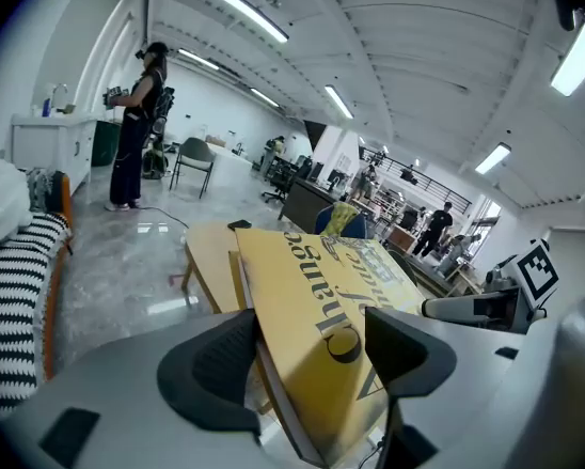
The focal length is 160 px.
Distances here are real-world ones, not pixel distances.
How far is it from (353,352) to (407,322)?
0.142 ft

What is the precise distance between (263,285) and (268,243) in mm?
31

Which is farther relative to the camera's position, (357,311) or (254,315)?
(357,311)

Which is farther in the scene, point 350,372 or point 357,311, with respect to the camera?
point 357,311

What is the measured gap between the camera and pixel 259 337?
0.260ft

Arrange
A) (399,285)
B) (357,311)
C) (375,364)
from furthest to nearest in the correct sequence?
(399,285), (357,311), (375,364)

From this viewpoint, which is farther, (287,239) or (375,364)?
(287,239)

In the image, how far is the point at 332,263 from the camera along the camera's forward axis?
0.405 feet

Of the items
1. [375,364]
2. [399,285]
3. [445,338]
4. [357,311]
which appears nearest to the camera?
[445,338]

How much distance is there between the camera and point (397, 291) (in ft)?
0.44

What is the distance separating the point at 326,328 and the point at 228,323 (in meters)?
0.06

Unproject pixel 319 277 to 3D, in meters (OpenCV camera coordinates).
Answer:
(0.019, 0.031, 0.111)

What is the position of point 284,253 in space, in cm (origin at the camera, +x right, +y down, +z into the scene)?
(-0.6, 1.4, 11.4)

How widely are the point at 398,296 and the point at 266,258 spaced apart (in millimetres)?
134

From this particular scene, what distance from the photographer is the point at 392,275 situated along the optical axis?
0.14m

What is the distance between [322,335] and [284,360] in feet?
0.09

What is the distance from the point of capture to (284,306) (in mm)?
91

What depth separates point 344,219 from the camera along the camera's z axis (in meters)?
1.26

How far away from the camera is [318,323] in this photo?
0.299 feet

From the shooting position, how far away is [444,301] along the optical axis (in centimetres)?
13.0

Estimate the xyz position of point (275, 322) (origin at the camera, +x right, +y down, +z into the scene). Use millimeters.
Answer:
(-10, 48, 83)

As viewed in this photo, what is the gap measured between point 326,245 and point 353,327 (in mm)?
67

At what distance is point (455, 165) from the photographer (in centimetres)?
264.0
